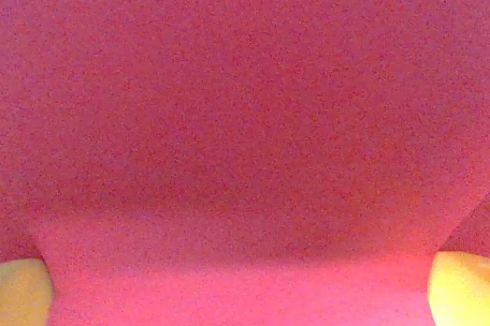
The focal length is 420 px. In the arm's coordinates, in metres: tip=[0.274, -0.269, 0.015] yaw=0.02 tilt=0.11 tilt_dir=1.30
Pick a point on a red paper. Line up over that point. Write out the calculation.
Red paper: pixel (224, 77)
Going straight down, the gripper lands at: (234, 277)
Error right in the image ≈ -0.002 m
Error up in the image ≈ 0.046 m
Image right, in the arm's axes = (cos(yaw), sin(yaw)) = (cos(0.02), sin(0.02)) = (1.000, 0.020)
Image up, in the arm's axes = (-sin(yaw), cos(yaw)) = (-0.020, 1.000)
Move = error right × image right + error up × image up = -0.002 × (1.000, 0.020) + 0.046 × (-0.020, 1.000) = (-0.003, 0.046) m
Target = tip + move = (0.274, -0.269) + (-0.003, 0.046) = (0.271, -0.223) m
Length of the move = √((-0.003)² + 0.046²) = 0.046 m
Already lined up (within 0.02 m)? 0.046 ≥ 0.02, so no
